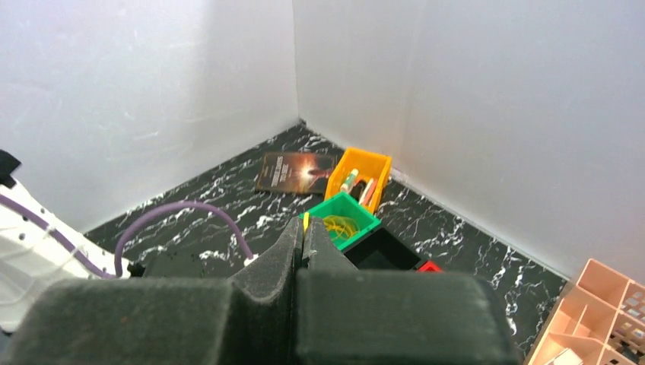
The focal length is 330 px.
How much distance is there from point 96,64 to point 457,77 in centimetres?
72.7

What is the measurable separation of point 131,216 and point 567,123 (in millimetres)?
936

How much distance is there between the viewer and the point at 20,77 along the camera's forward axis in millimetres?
581

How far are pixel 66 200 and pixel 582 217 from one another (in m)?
1.080

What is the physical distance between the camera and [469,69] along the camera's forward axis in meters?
0.649

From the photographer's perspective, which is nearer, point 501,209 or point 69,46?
point 69,46

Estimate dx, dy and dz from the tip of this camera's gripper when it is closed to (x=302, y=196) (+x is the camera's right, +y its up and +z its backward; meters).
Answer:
(-0.045, -0.010, -0.697)

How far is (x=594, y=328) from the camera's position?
1.792ft

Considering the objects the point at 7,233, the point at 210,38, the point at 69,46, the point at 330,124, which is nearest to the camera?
the point at 7,233

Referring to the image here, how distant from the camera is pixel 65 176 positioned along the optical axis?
2.329ft

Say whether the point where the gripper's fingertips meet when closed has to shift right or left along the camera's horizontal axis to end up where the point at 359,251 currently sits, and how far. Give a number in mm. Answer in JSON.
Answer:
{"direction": "right", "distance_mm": 81}

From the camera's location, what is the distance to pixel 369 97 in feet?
2.854

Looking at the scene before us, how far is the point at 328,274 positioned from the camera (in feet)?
0.114

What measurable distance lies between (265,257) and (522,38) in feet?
2.121

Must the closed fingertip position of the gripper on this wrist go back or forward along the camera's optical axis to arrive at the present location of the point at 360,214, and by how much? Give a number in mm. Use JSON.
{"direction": "forward", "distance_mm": 563}

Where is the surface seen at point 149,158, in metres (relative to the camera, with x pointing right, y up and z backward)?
(-0.439, 0.069, -0.829)

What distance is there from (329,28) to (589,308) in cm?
81.4

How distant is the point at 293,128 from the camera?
108.1 centimetres

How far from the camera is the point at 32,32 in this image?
0.561 m

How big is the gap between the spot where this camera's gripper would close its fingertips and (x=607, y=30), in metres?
0.592

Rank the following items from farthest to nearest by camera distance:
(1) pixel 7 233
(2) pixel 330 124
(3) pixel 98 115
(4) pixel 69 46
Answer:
(2) pixel 330 124 > (3) pixel 98 115 > (4) pixel 69 46 > (1) pixel 7 233

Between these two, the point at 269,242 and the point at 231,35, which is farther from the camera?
the point at 231,35

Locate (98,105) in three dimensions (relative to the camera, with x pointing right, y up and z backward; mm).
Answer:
(-474, 170, -688)

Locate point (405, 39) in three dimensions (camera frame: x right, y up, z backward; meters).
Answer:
(0.179, 0.320, -0.719)

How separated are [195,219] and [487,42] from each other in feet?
2.374

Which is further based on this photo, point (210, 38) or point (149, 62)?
point (210, 38)

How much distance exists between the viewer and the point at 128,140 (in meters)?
0.768
